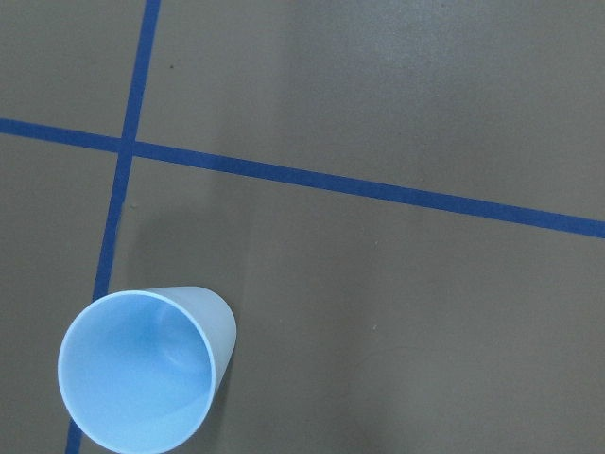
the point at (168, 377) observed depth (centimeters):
27
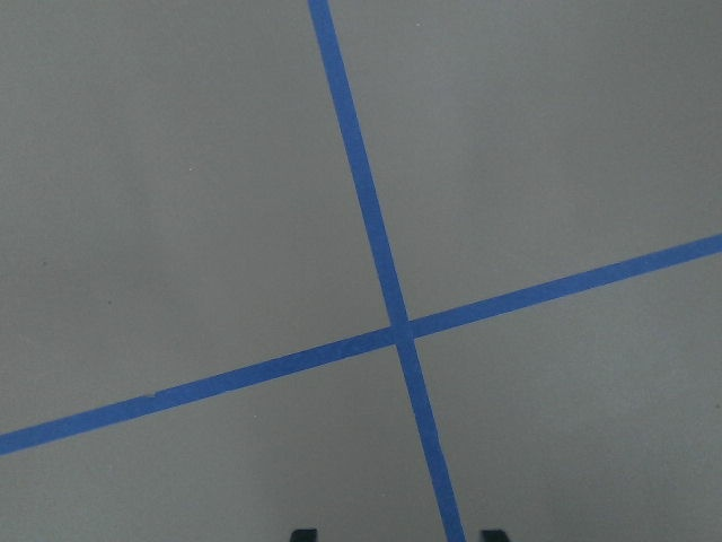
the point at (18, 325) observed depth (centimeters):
26
